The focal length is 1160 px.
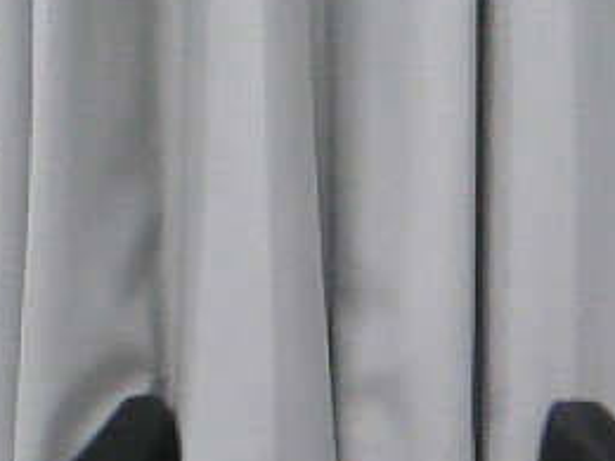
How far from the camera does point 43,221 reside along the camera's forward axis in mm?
633

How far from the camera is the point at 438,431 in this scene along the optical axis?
2.259 ft

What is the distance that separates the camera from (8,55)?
618 millimetres

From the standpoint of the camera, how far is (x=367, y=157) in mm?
681

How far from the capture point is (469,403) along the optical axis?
690 millimetres

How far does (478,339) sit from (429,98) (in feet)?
0.494

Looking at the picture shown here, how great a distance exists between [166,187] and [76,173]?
6.4 centimetres

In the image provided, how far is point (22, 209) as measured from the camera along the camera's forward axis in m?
0.638

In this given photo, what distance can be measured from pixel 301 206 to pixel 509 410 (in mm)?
175

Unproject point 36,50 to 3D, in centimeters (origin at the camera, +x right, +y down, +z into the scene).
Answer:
(-14.2, -9.5, 61.6)

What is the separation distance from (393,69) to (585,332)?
18.7 cm

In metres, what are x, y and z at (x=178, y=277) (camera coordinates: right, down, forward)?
(-0.075, 0.027, 0.691)

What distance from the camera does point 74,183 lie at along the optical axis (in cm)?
64.1

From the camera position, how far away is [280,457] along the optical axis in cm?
66.4

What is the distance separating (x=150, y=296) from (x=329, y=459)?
0.142 m

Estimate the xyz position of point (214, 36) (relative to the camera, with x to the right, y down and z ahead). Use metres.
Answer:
(-0.051, -0.106, 0.636)

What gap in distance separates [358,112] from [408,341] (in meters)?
0.137

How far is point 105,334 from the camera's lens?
674mm

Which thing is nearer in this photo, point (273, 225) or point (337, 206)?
point (273, 225)

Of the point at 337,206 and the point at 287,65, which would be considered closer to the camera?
the point at 287,65
